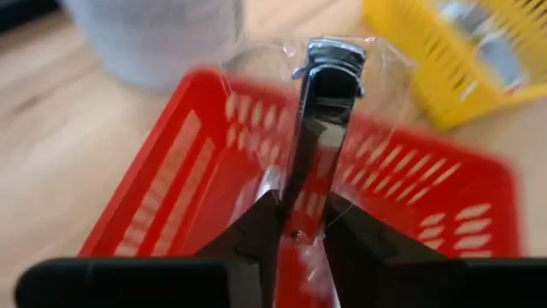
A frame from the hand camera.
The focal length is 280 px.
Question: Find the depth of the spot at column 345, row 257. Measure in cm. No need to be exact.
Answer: about 8 cm

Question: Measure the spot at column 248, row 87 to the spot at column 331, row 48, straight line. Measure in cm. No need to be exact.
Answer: about 6 cm

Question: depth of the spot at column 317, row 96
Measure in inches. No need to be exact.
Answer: about 3 in

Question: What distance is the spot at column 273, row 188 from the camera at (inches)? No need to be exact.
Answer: about 6 in

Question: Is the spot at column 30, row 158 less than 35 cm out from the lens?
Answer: yes

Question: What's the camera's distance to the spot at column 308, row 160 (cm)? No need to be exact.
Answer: about 8 cm

